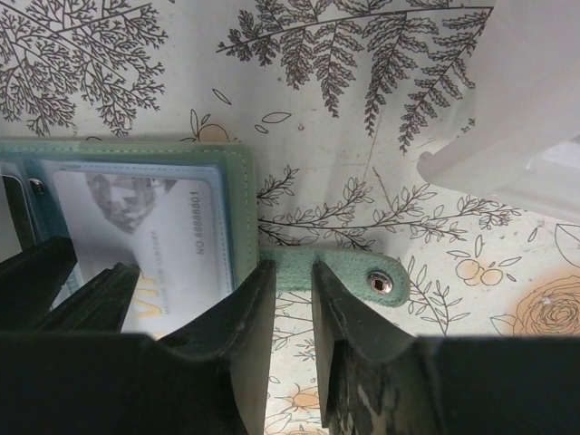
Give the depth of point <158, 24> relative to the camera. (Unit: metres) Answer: ~0.114 m
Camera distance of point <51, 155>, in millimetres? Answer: ~132 mm
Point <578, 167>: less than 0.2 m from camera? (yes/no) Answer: yes
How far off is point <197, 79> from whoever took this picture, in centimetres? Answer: ~12.0 cm
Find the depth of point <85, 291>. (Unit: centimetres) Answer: ~12.3 cm
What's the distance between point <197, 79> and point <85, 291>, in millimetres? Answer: ~75 mm
